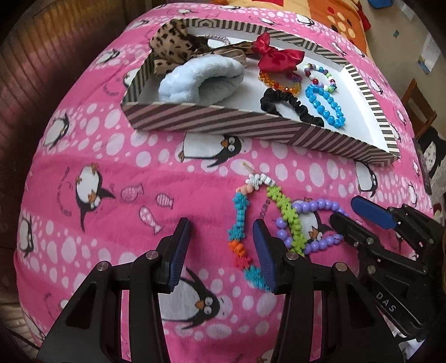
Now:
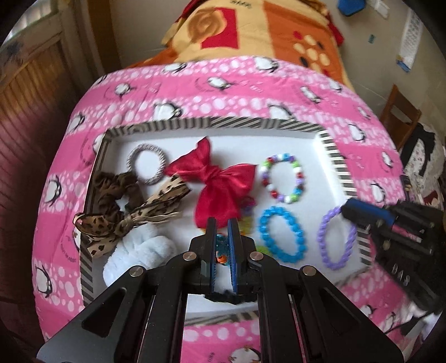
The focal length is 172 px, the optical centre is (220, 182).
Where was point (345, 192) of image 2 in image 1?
[368, 103]
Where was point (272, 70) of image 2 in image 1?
[309, 24]
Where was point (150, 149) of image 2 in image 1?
[217, 38]
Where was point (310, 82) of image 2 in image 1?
[338, 41]
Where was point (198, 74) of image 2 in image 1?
[250, 14]
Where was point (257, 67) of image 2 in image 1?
[297, 20]
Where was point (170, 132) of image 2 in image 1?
[233, 32]
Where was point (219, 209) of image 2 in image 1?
[280, 61]
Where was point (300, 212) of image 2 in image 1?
[335, 99]
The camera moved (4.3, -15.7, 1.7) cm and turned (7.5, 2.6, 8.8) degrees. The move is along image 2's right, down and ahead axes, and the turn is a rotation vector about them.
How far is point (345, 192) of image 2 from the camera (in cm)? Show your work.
In image 1: (368, 103)
Lens distortion: too large to triangulate
Estimated depth ≈ 19.5 cm
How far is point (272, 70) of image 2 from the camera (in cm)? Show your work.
In image 1: (309, 24)
Lens distortion: too large to triangulate
Estimated depth ≈ 28.6 cm
